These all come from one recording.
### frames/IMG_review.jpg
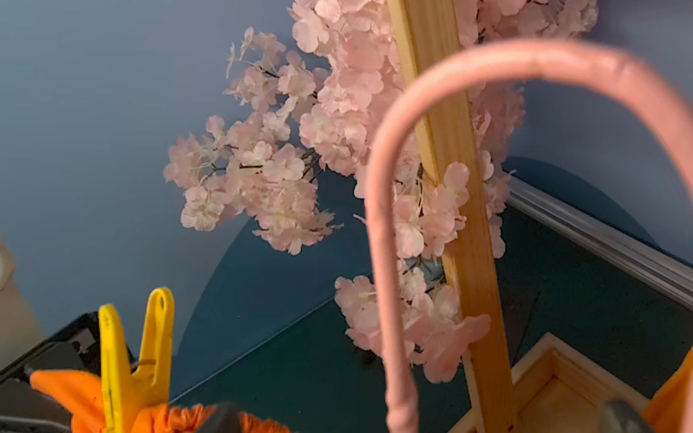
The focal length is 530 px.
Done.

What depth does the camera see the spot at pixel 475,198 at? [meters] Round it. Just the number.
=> 0.42
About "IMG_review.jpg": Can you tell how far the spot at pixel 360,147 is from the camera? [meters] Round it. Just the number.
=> 0.49
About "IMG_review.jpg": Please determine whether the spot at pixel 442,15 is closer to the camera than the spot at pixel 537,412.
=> yes
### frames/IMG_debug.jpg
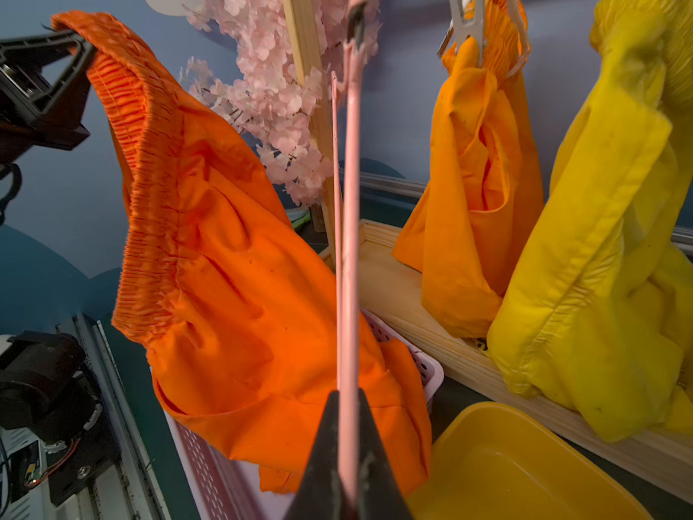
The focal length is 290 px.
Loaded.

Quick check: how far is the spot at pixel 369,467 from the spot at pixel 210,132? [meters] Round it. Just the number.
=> 0.25
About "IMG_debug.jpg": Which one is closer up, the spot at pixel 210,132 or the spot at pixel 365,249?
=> spot at pixel 210,132
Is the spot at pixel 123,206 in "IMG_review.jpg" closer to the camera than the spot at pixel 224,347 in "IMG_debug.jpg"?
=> no
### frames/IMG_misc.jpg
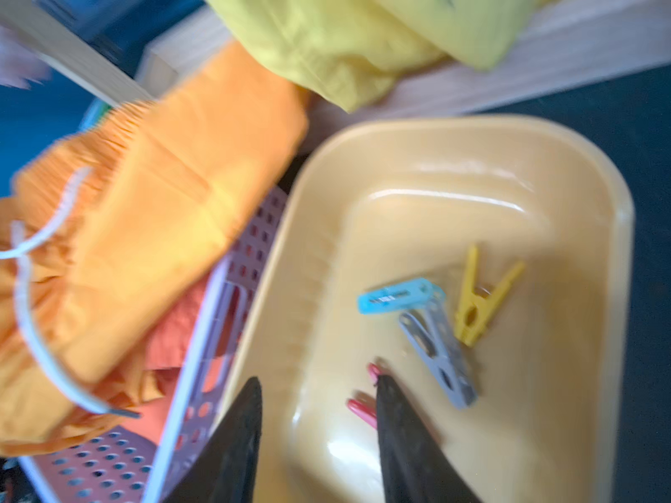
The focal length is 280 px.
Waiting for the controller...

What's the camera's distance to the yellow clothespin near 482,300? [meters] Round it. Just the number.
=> 0.18
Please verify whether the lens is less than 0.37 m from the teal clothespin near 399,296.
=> yes
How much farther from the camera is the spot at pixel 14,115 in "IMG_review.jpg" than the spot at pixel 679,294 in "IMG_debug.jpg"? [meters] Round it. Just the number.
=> 0.25
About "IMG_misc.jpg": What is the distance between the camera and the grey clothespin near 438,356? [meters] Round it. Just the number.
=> 0.18
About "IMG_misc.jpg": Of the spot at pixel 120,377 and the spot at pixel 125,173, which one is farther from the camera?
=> spot at pixel 120,377
